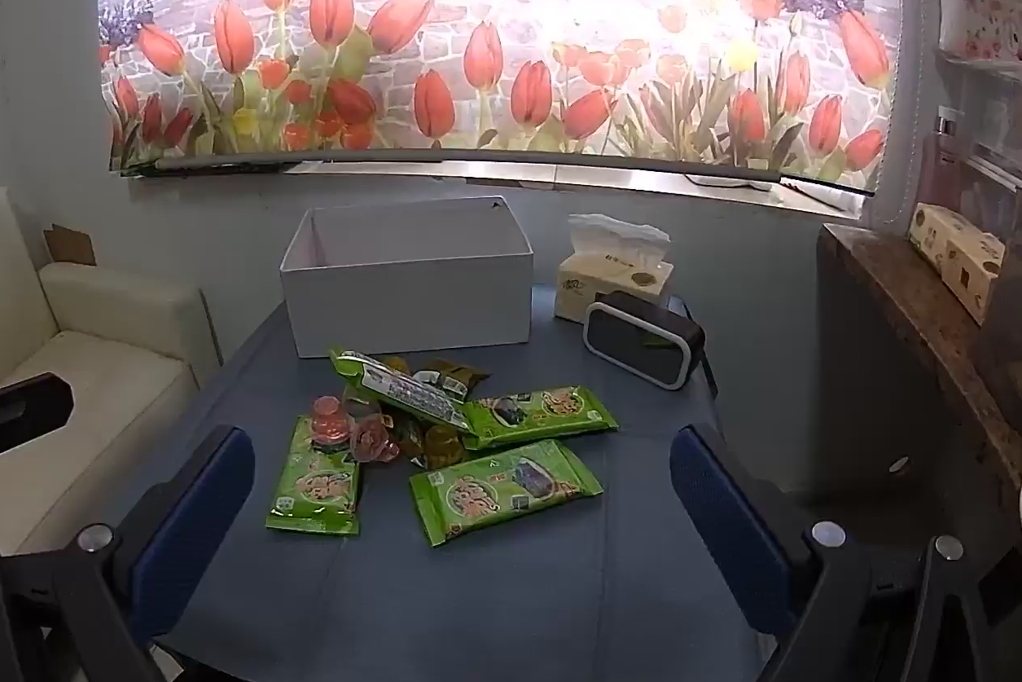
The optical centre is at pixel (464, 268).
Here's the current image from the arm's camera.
1. Tell me the coordinates of the green packet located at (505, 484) in the camera's frame of reference, where the axes are x forward, y left, z up, in m.
(0.402, -0.040, -0.170)
